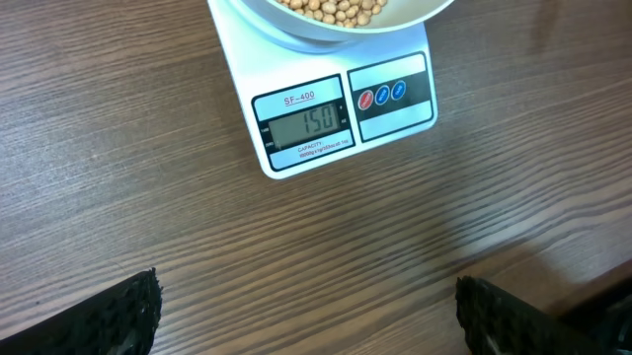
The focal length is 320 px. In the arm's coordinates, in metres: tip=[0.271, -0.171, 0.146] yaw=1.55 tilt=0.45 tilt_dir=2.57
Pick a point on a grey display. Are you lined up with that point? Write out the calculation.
Grey display: at (306, 124)
Going straight down, the gripper lands at: (264, 205)
Gap right in the image ≈ 0.029 m
Gap up in the image ≈ 0.063 m
Image right, in the arm's axes = (cos(yaw), sin(yaw)) = (cos(1.55), sin(1.55)) = (0.021, 1.000)
Image up, in the arm's axes = (-sin(yaw), cos(yaw)) = (-1.000, 0.021)
Move = gap right × image right + gap up × image up = 0.029 × (0.021, 1.000) + 0.063 × (-1.000, 0.021) = (-0.062, 0.030) m
New position = tip + move = (0.271, -0.171) + (-0.062, 0.030) = (0.209, -0.141) m
Distance to move = √((-0.062)² + 0.030²) = 0.069 m
Lined up (within 0.02 m)? 0.069 ≥ 0.02, so no
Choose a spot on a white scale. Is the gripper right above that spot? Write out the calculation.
White scale: at (337, 98)
Going straight down, the gripper lands at: (264, 205)
Gap right in the image ≈ 0.050 m
Gap up in the image ≈ 0.082 m
Image right, in the arm's axes = (cos(yaw), sin(yaw)) = (cos(1.55), sin(1.55)) = (0.021, 1.000)
Image up, in the arm's axes = (-sin(yaw), cos(yaw)) = (-1.000, 0.021)
Move = gap right × image right + gap up × image up = 0.050 × (0.021, 1.000) + 0.082 × (-1.000, 0.021) = (-0.081, 0.052) m
New position = tip + move = (0.271, -0.171) + (-0.081, 0.052) = (0.190, -0.119) m
Distance to move = √((-0.081)² + 0.052²) = 0.096 m
Lined up (within 0.02 m)? 0.096 ≥ 0.02, so no
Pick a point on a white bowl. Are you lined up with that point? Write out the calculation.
White bowl: at (297, 23)
Going straight down, the gripper lands at: (264, 205)
Gap right in the image ≈ 0.007 m
Gap up in the image ≈ 0.102 m
Image right, in the arm's axes = (cos(yaw), sin(yaw)) = (cos(1.55), sin(1.55)) = (0.021, 1.000)
Image up, in the arm's axes = (-sin(yaw), cos(yaw)) = (-1.000, 0.021)
Move = gap right × image right + gap up × image up = 0.007 × (0.021, 1.000) + 0.102 × (-1.000, 0.021) = (-0.102, 0.009) m
New position = tip + move = (0.271, -0.171) + (-0.102, 0.009) = (0.169, -0.162) m
Distance to move = √((-0.102)² + 0.009²) = 0.102 m
Lined up (within 0.02 m)? 0.102 ≥ 0.02, so no
